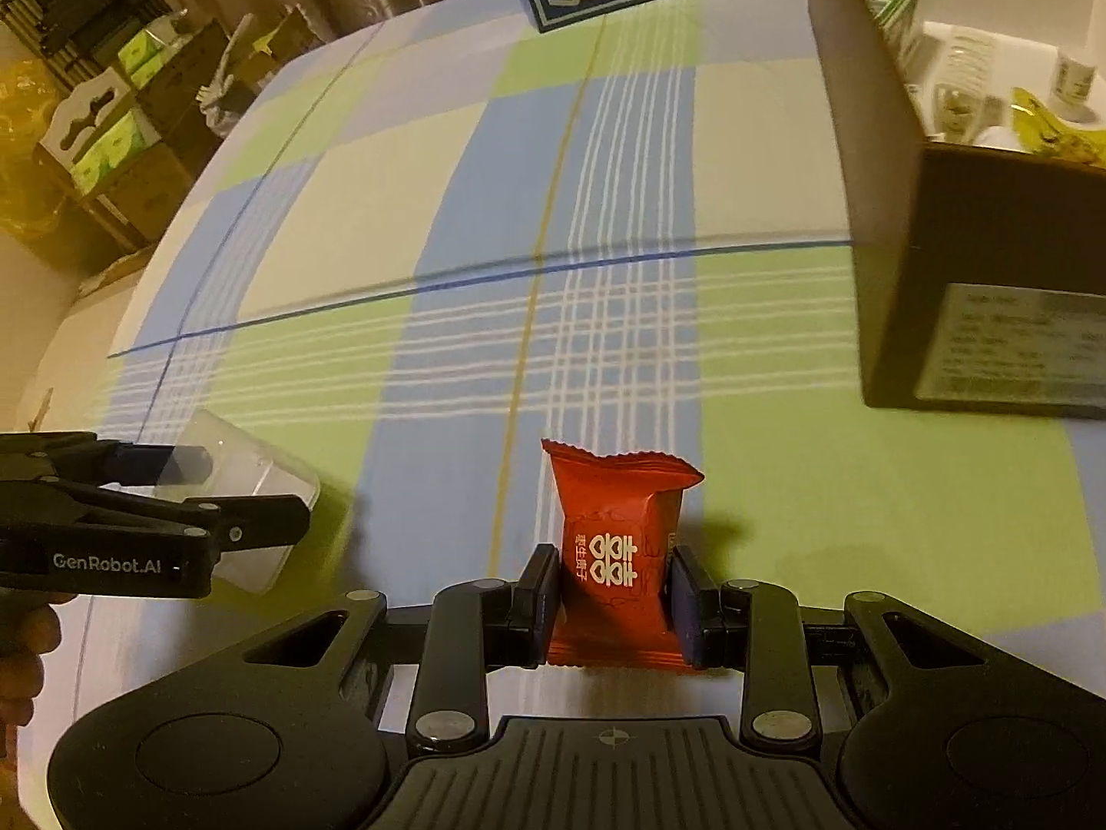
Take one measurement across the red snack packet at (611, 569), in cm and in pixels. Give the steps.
Actual size ~ 5.2 cm
Edge pixels: (603, 666), (622, 455)
Size in pixels = sqrt((622 - 603)**2 + (666 - 455)**2) = 212 px
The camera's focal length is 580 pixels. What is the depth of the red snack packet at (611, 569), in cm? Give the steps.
Depth = focal length * actual size / size in pixels = 580 * 5.2 / 212 = 14.2 cm
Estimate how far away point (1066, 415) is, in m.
0.172
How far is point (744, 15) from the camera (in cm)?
35.1
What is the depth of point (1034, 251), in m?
0.112
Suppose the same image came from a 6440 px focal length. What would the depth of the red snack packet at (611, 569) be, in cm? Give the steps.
Depth = focal length * actual size / size in pixels = 6440 * 5.2 / 212 = 158.0 cm
